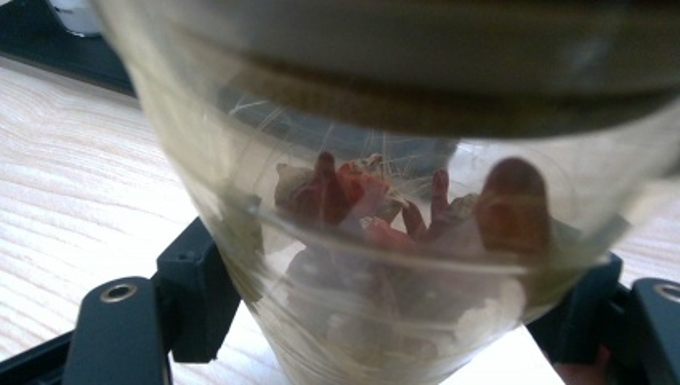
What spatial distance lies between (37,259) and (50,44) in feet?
0.617

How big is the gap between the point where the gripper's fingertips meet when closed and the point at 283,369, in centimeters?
8.0

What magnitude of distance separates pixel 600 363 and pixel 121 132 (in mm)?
260

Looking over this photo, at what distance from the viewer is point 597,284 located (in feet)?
0.224

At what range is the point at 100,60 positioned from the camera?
254 mm

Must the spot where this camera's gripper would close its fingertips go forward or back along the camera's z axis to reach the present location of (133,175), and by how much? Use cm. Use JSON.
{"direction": "forward", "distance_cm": 9.1}

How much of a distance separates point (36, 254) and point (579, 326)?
22.3 centimetres

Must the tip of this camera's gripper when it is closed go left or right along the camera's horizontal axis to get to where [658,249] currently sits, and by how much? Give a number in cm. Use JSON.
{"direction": "right", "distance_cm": 16.2}

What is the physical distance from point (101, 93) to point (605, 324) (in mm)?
302

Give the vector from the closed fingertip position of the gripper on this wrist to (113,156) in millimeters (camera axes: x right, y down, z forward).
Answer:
(-148, -28, 100)

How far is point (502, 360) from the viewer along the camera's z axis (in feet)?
0.488

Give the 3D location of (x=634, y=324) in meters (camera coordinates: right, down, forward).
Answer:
(0.052, 0.023, 0.061)

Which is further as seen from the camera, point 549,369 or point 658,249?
point 658,249

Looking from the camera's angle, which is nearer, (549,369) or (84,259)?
(549,369)

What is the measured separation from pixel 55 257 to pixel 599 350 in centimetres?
21.7

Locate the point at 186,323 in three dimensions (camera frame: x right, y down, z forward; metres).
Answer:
(-0.031, 0.027, 0.071)

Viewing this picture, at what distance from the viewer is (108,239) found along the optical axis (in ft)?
0.582

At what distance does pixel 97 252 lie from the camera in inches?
6.80

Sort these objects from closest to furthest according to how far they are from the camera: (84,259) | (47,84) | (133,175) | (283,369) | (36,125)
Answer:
(283,369) < (84,259) < (133,175) < (36,125) < (47,84)

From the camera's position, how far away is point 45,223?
18.2 centimetres

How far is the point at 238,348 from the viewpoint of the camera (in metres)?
0.148

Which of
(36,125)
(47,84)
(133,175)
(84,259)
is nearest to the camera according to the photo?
(84,259)

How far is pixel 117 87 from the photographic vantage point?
0.803 feet

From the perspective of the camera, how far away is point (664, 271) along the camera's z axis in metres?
0.177

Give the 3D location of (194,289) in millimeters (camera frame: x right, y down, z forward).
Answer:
(-29, 19, 69)

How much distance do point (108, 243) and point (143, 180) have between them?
0.042 metres

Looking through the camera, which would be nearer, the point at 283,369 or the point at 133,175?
the point at 283,369
